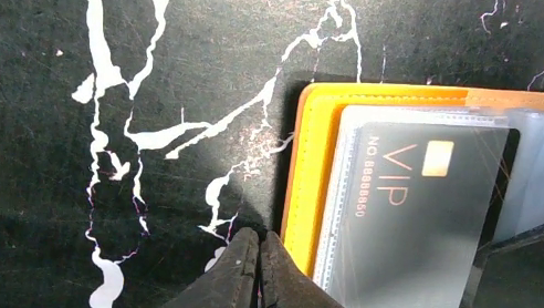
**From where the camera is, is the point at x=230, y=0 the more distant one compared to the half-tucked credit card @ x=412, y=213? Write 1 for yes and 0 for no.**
0

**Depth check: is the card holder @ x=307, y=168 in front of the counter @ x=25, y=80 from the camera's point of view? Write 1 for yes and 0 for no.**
0

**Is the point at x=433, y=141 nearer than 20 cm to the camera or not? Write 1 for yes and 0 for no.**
1

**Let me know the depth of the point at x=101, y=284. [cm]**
13.9 cm

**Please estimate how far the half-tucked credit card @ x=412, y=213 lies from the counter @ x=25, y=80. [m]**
0.115 m

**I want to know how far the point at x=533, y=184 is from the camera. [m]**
0.160 m

